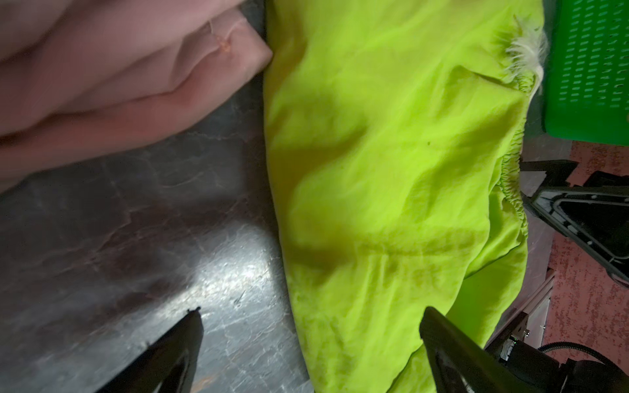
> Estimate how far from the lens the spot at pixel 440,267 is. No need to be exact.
~15 cm
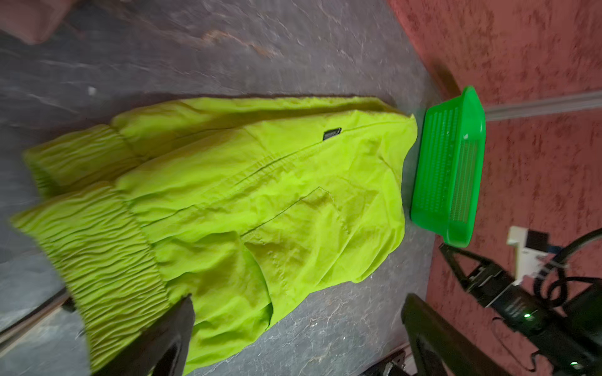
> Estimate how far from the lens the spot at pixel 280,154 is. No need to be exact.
~26 cm
